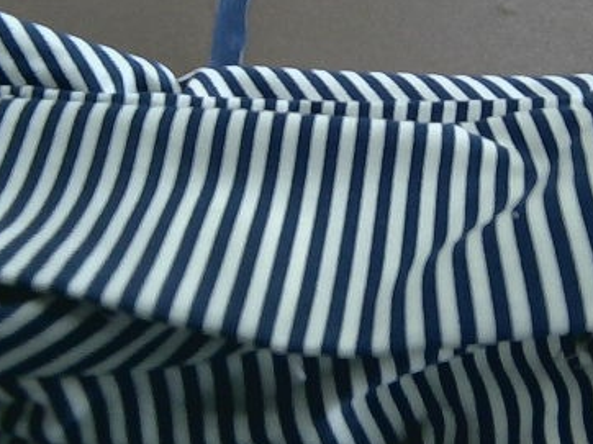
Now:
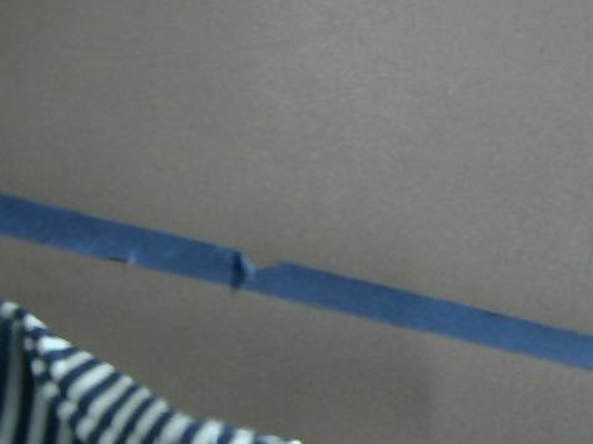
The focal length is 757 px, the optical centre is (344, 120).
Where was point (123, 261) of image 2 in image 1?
out of view
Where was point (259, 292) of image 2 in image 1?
out of view
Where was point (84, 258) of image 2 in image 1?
out of view
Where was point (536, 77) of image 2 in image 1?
out of view
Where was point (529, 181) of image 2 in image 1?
out of view
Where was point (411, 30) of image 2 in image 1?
out of view
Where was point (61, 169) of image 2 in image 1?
out of view
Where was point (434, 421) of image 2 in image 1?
out of view
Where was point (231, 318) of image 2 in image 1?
out of view
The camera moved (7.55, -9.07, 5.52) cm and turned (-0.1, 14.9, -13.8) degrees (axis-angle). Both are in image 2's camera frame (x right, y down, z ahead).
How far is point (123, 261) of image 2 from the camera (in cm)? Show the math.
Match in image 1: out of view, so can't triangulate
Depth by eye ≈ 19.2 cm
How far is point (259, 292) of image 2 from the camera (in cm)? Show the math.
Match in image 1: out of view, so can't triangulate
Depth by eye ≈ 20.1 cm
